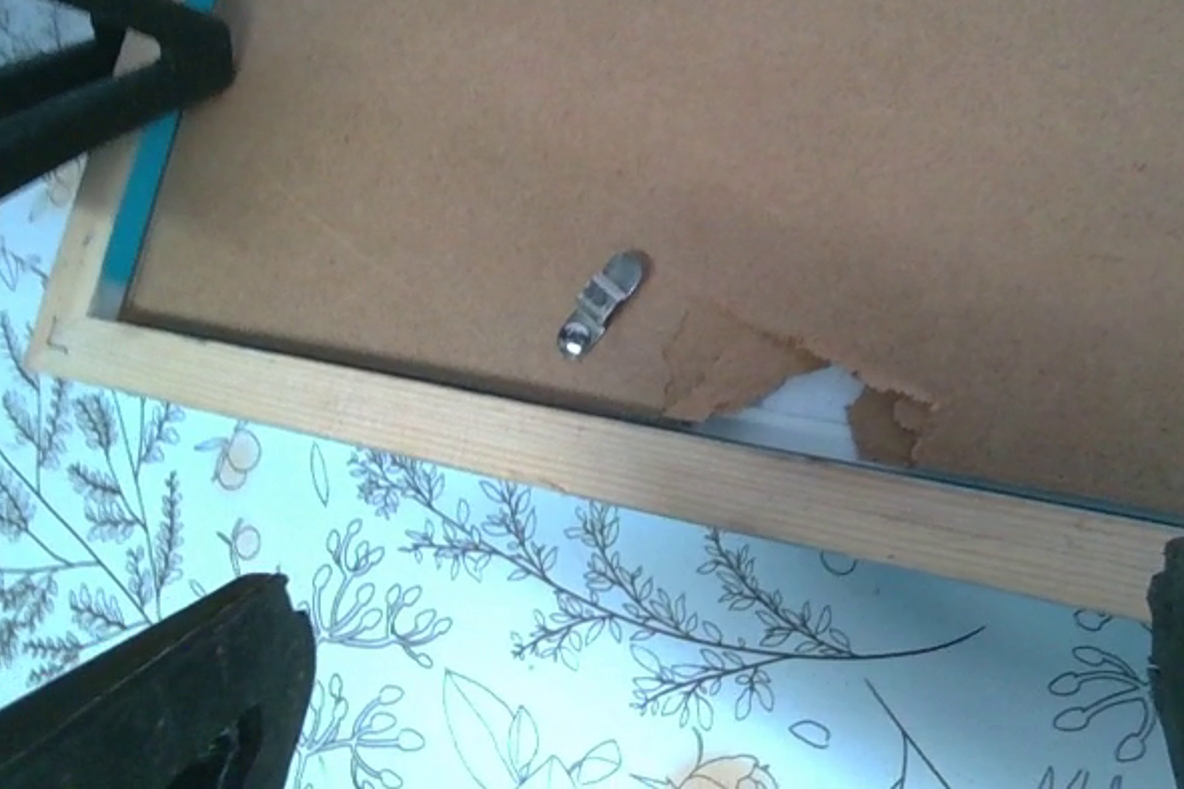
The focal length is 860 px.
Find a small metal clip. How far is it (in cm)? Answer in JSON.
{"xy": [616, 283], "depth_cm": 16.4}
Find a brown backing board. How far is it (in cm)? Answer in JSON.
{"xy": [1034, 107], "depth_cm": 15.3}
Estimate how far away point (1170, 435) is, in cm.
13.7
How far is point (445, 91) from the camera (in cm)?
18.7
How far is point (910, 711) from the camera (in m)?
0.146
